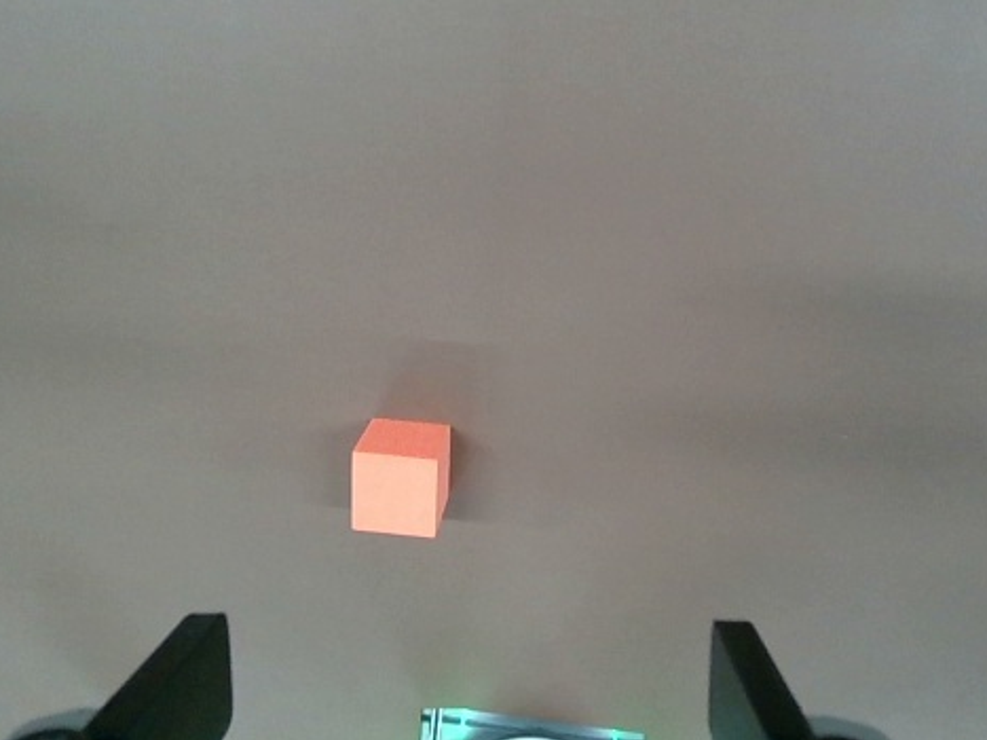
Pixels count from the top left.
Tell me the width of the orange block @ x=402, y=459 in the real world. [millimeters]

67 millimeters wide.

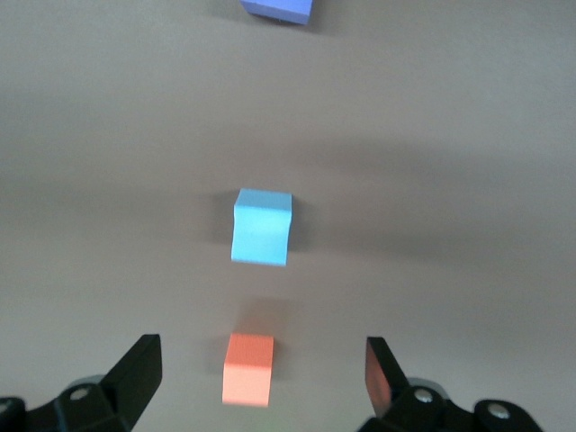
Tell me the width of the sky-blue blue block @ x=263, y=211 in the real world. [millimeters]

57 millimeters wide.

